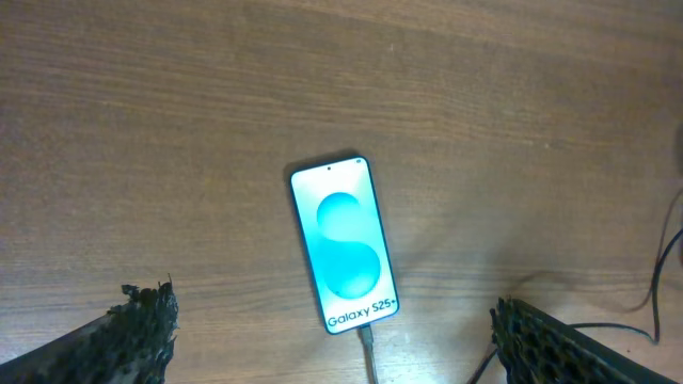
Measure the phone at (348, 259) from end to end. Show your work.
Real size ~ 15.6 cm
Edge pixels: (326, 163), (363, 323)
Apparent size = sqrt((363 - 326)**2 + (323 - 163)**2) = 164 px
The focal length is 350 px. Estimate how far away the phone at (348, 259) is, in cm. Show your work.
Depth = focal length * real size / apparent size = 350 * 15.6 / 164 = 33.3 cm
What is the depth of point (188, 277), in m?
0.30
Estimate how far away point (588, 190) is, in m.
0.41
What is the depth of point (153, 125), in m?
0.28
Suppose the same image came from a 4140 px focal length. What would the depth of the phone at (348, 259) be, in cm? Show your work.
Depth = focal length * real size / apparent size = 4140 * 15.6 / 164 = 393.8 cm
